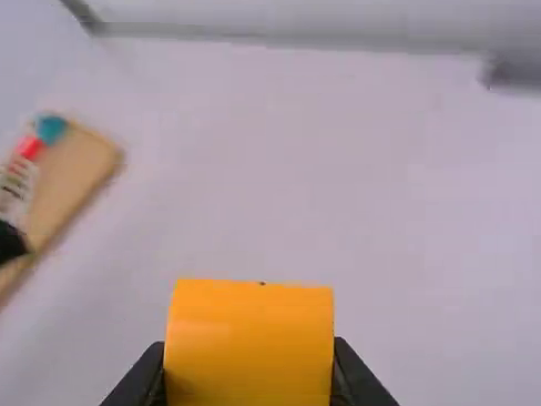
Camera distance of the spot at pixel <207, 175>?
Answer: Approx. 39.9 centimeters
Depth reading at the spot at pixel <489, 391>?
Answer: Approx. 21.0 centimeters
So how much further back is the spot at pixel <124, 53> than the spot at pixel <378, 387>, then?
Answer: Approx. 59.6 centimeters
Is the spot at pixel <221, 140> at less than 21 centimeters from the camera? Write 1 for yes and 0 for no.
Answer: 0
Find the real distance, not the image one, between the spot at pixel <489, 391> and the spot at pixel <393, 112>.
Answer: Approx. 20.8 centimeters
